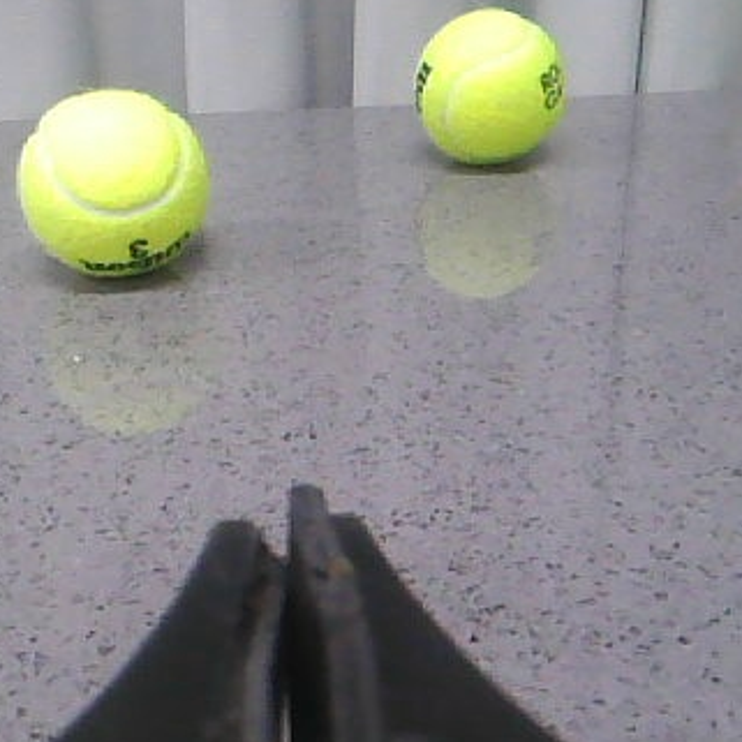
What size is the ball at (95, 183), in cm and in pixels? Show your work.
Physical size ≈ 7.1 cm
Endpoints: (17, 183), (209, 183)
Apparent size = 209 - 17 = 192 px
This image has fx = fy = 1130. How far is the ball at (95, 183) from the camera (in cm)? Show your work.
Distance = focal length × physical size / apparent size = 1130 × 7.1 / 192 = 41.8 cm
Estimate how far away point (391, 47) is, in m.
0.65
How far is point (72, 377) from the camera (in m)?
0.36
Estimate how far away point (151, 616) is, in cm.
24.9
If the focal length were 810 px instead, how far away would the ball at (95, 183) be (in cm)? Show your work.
Distance = focal length × physical size / apparent size = 810 × 7.1 / 192 = 30.0 cm
